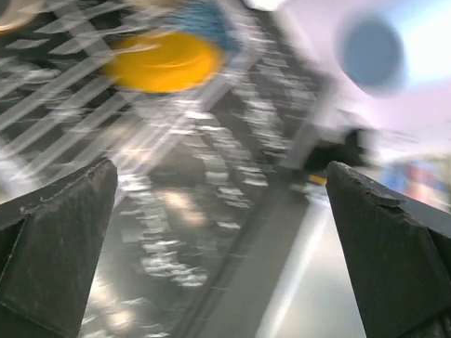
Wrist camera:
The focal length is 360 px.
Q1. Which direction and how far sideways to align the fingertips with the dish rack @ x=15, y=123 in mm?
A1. 246 mm left, roughly.

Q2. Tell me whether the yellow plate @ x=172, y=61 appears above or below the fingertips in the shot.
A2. The yellow plate @ x=172, y=61 appears above the fingertips in the shot.

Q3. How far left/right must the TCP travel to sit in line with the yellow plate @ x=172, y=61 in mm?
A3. 71 mm left or so.

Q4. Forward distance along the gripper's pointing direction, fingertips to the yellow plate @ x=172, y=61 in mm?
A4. Approximately 284 mm.

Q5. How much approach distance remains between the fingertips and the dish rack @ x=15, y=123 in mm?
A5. About 184 mm along the axis.

